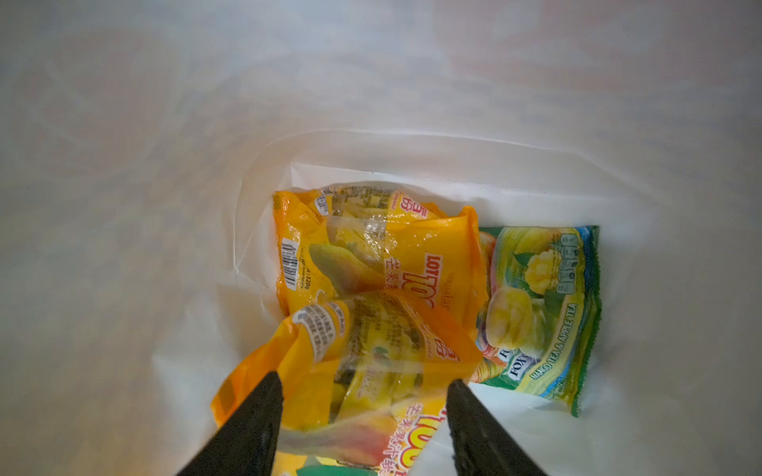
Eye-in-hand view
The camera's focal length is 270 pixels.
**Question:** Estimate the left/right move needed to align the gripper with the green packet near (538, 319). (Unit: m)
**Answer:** right by 0.119

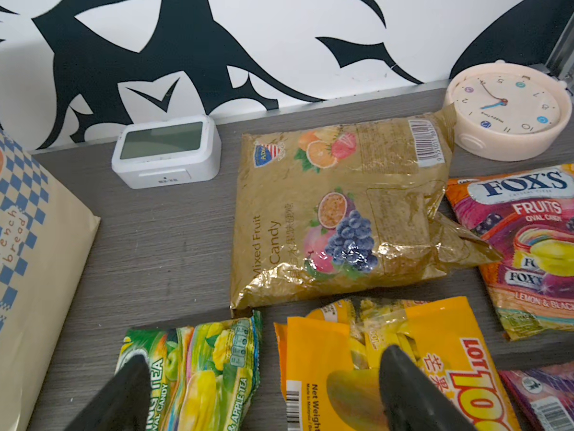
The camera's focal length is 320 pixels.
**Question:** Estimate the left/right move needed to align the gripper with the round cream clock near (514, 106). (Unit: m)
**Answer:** right by 0.283

